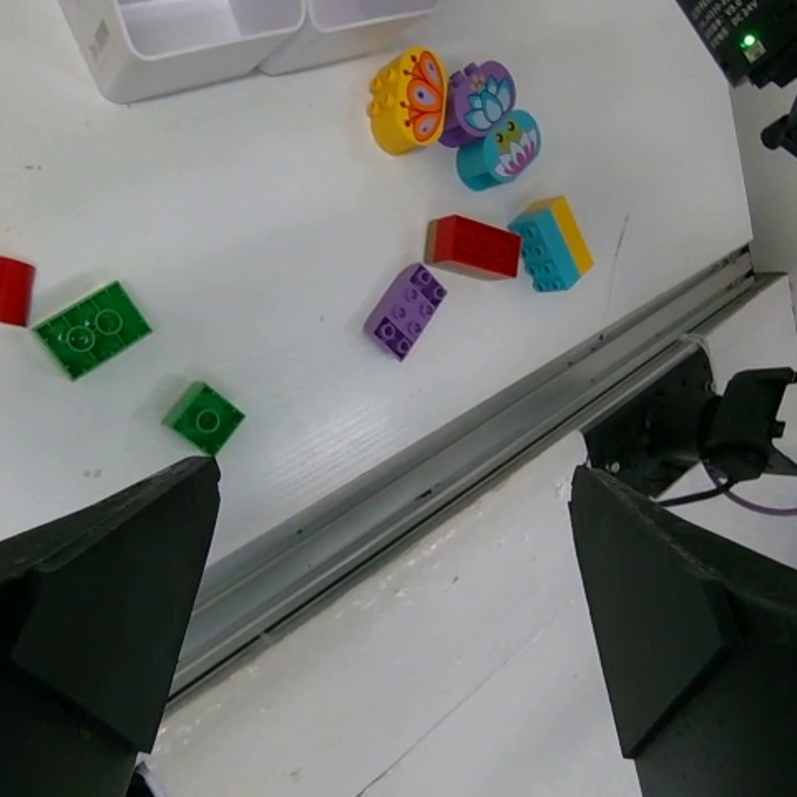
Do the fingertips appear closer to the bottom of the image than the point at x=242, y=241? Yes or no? yes
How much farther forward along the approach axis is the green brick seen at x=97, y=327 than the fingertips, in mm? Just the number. 157
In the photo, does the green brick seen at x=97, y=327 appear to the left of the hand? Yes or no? yes
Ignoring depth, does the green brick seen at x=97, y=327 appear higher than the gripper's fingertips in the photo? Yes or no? yes
